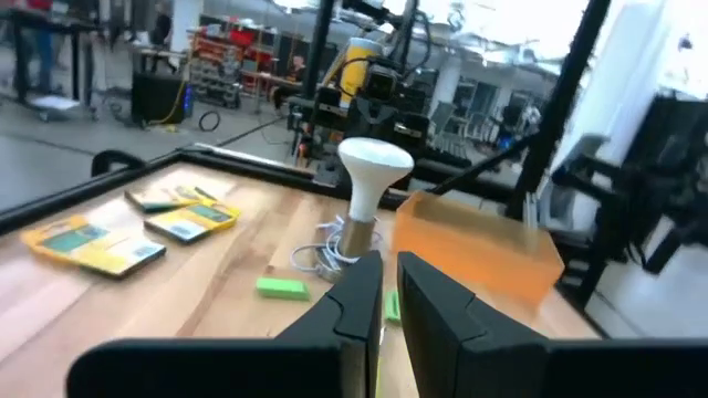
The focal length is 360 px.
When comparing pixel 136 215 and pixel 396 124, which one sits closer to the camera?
pixel 136 215

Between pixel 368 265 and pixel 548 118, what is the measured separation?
2.373ft

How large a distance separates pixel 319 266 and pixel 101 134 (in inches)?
117.02

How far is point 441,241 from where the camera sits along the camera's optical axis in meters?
0.48

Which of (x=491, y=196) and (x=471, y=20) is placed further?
(x=471, y=20)

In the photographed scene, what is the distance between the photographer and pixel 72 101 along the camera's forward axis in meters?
3.00

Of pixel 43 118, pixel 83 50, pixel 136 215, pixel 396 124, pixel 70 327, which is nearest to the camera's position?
pixel 70 327

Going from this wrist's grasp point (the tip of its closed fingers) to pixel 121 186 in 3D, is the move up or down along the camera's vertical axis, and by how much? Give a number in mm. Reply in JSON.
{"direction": "up", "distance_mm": 40}

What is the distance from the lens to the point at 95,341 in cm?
25.0

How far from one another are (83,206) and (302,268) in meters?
0.26

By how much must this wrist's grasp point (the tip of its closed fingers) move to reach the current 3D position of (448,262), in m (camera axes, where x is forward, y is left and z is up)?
(0.378, -0.114, -0.063)

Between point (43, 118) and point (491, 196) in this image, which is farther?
point (43, 118)

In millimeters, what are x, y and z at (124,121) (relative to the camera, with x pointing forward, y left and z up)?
(2985, 1956, 684)

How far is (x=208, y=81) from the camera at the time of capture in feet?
12.45

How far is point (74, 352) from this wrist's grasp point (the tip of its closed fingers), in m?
0.25

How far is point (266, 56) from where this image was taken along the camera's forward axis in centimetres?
365.6

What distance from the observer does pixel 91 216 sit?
381 mm

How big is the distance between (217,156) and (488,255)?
17.82 inches

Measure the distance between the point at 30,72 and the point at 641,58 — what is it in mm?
4515

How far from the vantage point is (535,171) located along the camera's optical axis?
728 millimetres

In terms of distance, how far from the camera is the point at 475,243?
47.3cm

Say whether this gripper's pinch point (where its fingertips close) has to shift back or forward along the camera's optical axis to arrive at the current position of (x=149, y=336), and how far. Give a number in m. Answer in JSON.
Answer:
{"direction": "forward", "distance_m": 0.153}

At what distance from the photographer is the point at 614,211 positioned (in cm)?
83.5

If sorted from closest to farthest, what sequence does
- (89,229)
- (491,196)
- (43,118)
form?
(89,229)
(491,196)
(43,118)

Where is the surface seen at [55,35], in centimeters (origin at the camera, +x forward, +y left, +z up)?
(295.7, 251.1, 138.8)

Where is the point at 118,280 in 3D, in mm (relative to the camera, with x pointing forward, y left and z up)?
(306, 205, -67)

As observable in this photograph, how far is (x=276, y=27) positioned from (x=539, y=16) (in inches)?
97.31
